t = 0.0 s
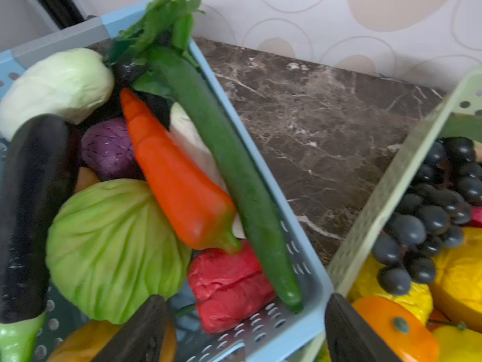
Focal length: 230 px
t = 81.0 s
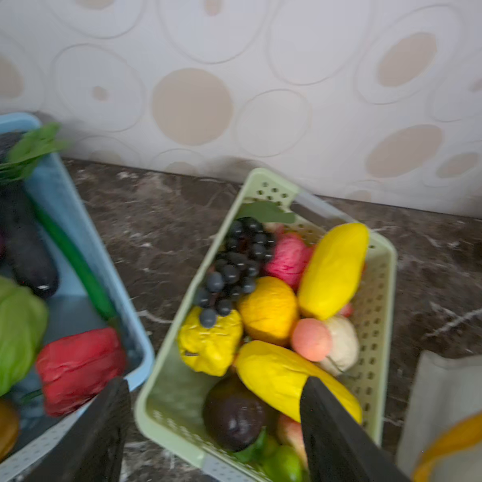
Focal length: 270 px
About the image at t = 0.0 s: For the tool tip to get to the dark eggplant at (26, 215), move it fourteen centimetres to the left, zero centimetres up and six centimetres forward.
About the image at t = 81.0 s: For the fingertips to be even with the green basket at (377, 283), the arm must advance twenty-two centimetres.
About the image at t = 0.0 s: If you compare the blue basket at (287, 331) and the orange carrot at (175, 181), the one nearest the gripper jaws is the blue basket.
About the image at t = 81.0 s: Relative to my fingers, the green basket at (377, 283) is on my right.
